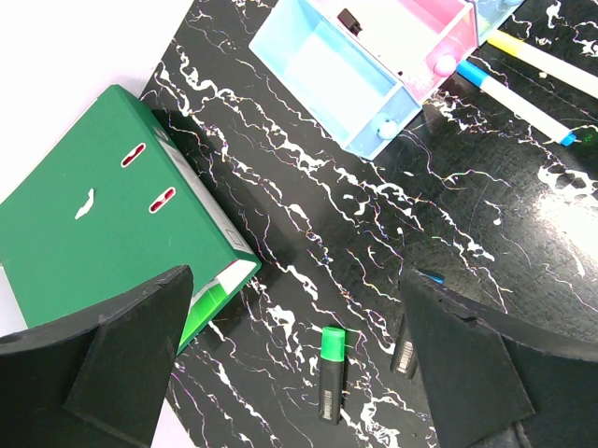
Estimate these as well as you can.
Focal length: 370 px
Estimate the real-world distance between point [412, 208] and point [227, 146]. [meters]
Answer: 0.258
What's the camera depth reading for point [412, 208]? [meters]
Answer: 0.373
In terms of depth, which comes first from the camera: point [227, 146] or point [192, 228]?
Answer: point [192, 228]
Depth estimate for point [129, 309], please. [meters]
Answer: 0.096
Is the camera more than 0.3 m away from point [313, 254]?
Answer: yes
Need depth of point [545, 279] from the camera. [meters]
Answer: 0.318
